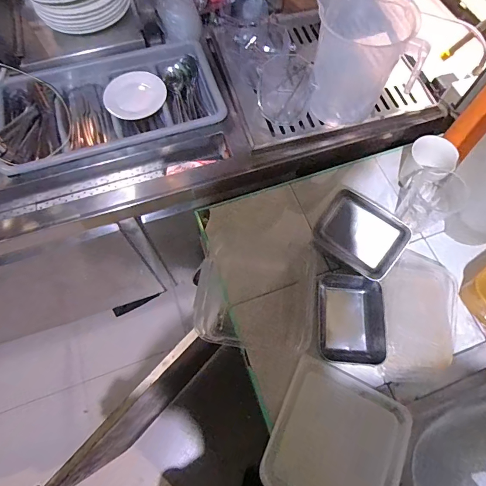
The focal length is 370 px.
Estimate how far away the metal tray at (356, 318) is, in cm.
60.9
